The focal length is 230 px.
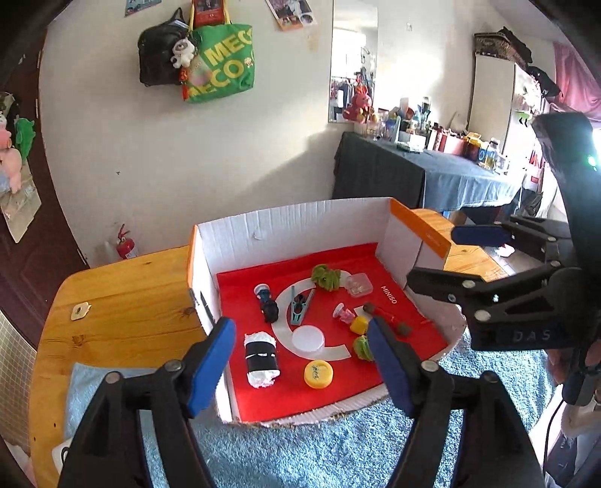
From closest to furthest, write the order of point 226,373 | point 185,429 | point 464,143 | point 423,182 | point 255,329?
1. point 185,429
2. point 226,373
3. point 255,329
4. point 423,182
5. point 464,143

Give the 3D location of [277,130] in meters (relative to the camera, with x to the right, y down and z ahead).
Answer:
(-0.131, -0.698, 1.095)

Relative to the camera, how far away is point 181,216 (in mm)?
1221

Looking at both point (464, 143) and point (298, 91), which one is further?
point (464, 143)

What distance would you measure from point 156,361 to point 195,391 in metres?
0.232

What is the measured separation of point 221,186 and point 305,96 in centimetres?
68.8

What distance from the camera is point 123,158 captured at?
87.7 cm

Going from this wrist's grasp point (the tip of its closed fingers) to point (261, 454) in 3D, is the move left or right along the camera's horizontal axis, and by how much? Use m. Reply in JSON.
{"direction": "left", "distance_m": 0.038}

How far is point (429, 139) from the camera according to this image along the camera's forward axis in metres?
1.066

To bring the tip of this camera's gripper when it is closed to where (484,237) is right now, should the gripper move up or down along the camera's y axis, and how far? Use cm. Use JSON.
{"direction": "up", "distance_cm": 5.4}

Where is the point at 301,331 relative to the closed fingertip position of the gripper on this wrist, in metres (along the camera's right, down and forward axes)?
(-0.001, 0.047, 0.126)

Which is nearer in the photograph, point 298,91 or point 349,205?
point 349,205

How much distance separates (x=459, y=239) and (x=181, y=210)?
136.2cm

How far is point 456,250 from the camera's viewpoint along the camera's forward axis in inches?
16.28

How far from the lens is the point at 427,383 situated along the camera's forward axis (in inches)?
2.54

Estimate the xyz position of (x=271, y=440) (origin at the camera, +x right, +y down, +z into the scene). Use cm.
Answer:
(-2.9, 17.4, 17.2)

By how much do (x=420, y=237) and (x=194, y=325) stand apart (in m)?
0.320

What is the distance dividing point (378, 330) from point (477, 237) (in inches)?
5.25

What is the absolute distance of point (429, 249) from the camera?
0.261 metres

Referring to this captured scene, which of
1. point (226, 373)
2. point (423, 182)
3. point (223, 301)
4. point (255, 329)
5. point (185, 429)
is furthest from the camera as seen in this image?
point (423, 182)

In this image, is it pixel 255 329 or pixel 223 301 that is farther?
pixel 223 301

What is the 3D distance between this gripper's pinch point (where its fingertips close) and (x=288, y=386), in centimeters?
12.7

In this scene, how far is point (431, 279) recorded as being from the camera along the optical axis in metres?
0.120

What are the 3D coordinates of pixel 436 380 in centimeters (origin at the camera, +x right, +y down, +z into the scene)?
(4.7, 4.2, 6.3)

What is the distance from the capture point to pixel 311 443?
169 millimetres

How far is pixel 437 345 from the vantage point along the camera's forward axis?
238 millimetres

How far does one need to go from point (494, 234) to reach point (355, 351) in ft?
0.624
